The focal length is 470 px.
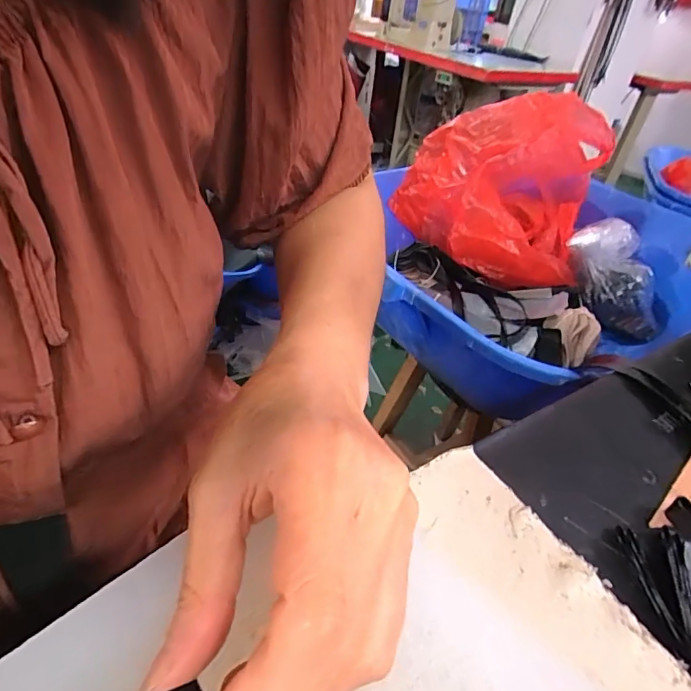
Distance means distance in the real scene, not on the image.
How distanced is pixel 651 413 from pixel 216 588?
328 millimetres

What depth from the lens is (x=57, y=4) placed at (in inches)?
5.70

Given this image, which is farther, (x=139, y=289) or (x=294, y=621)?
(x=139, y=289)

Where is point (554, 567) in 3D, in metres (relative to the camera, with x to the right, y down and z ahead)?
(0.094, 0.100, 0.210)

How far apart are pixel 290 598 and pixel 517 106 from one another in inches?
33.07

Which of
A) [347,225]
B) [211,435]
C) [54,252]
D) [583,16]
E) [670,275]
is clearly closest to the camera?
[54,252]

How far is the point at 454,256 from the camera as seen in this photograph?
81.2 centimetres

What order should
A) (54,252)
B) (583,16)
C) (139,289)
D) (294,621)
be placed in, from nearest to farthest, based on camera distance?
(294,621) → (54,252) → (139,289) → (583,16)

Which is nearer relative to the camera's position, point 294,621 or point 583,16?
point 294,621

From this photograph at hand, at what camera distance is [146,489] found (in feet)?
0.984

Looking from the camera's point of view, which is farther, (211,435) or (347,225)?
(211,435)

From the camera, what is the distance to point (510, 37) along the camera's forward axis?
7.242ft

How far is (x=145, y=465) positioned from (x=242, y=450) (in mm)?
176

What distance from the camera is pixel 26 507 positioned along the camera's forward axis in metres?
0.207

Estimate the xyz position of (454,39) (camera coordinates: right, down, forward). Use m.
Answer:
(0.488, -1.372, 2.098)

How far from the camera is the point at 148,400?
0.756 ft

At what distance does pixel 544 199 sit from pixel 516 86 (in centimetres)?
157.4

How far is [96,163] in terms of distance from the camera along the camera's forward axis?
16.9cm

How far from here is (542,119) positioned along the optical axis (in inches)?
29.01

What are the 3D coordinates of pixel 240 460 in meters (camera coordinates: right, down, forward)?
(-0.034, 0.037, 0.151)

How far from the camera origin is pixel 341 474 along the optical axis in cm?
12.2

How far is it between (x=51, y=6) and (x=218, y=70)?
0.261ft

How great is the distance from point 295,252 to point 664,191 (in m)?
1.323
